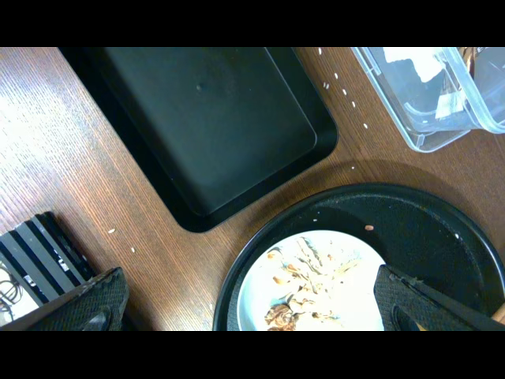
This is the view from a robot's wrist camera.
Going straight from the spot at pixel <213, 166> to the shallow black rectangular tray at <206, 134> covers 3.5cm.
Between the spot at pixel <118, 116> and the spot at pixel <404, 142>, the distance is 32.7cm.
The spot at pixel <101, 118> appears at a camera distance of 28.1cm.
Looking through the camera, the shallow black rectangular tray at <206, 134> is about 28.8cm away.
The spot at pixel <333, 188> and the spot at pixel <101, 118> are 27.0cm apart.
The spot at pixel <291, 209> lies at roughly 28.7cm from the camera.
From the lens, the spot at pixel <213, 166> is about 29.2cm away.
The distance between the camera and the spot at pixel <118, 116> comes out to 27.4cm.
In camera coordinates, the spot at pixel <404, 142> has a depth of 30.2cm.
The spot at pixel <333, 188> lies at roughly 29.3cm from the camera.
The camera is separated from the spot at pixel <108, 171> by 28.8cm.
